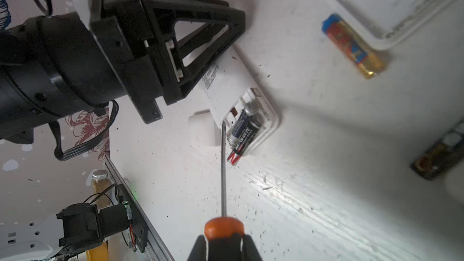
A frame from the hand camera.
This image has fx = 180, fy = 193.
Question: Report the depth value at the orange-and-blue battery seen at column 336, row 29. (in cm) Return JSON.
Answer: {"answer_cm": 10.4}

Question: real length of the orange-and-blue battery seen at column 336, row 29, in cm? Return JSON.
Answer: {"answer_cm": 4.1}

